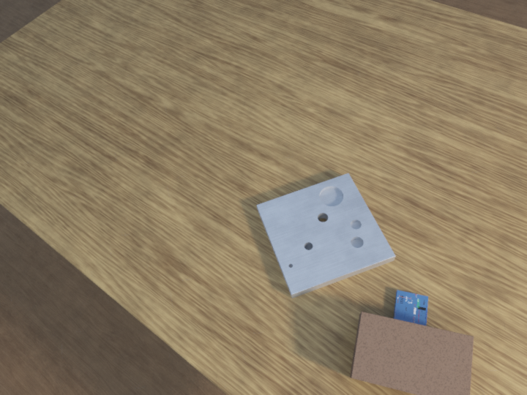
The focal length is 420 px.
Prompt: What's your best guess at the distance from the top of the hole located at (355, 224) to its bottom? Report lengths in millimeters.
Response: approximately 9 mm

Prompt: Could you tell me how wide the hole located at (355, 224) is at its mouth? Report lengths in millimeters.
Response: approximately 19 mm

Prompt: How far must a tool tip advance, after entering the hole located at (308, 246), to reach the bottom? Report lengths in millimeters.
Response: approximately 19 mm

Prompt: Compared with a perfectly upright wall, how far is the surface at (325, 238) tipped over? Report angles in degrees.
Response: approximately 90°

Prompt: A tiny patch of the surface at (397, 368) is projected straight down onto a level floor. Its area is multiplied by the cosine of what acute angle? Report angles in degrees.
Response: approximately 10°

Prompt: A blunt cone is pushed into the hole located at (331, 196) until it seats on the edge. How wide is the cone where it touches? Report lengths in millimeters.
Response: approximately 45 mm

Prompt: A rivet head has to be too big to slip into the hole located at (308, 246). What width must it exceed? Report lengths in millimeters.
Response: approximately 15 mm

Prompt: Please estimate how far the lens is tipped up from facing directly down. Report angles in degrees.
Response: approximately 32°

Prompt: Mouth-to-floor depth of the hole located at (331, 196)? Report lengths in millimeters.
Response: approximately 7 mm

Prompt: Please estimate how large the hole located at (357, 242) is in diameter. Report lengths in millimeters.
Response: approximately 22 mm

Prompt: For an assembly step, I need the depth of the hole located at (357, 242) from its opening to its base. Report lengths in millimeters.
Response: approximately 12 mm

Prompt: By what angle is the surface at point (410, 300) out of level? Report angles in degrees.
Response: approximately 0°

